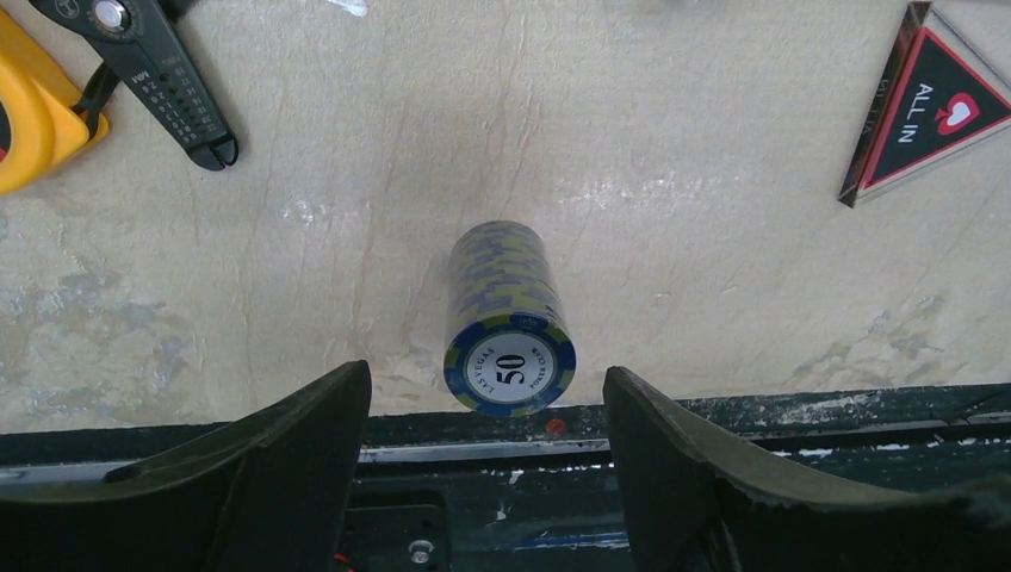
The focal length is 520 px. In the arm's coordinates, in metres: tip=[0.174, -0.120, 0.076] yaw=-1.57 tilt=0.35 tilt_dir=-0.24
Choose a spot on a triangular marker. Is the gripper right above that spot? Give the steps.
Triangular marker: at (942, 110)
Where the gripper would land: (485, 363)
Gap right in the image ≈ 0.170 m
Gap up in the image ≈ 0.062 m
Image right, in the arm's axes = (cos(yaw), sin(yaw)) = (cos(-1.57), sin(-1.57)) = (0.001, -1.000)
Image up, in the arm's axes = (-sin(yaw), cos(yaw)) = (1.000, 0.001)
Move = gap right × image right + gap up × image up = 0.170 × (0.001, -1.000) + 0.062 × (1.000, 0.001) = (0.062, -0.170) m
Goal = tip + move = (0.174, -0.120) + (0.062, -0.170) = (0.236, -0.290) m
Distance to move = √(0.062² + (-0.170)²) = 0.181 m
Lined up (within 0.02 m)? 0.181 ≥ 0.02, so no
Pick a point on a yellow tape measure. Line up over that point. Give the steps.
Yellow tape measure: at (43, 131)
Where the gripper would land: (485, 363)
Gap right in the image ≈ -0.130 m
Gap up in the image ≈ 0.059 m
Image right, in the arm's axes = (cos(yaw), sin(yaw)) = (cos(-1.57), sin(-1.57)) = (0.001, -1.000)
Image up, in the arm's axes = (-sin(yaw), cos(yaw)) = (1.000, 0.001)
Move = gap right × image right + gap up × image up = -0.130 × (0.001, -1.000) + 0.059 × (1.000, 0.001) = (0.059, 0.130) m
Goal = tip + move = (0.174, -0.120) + (0.059, 0.130) = (0.233, 0.010) m
Distance to move = √(0.059² + 0.130²) = 0.143 m
Lined up before the move (within 0.02 m)? 0.143 ≥ 0.02, so no
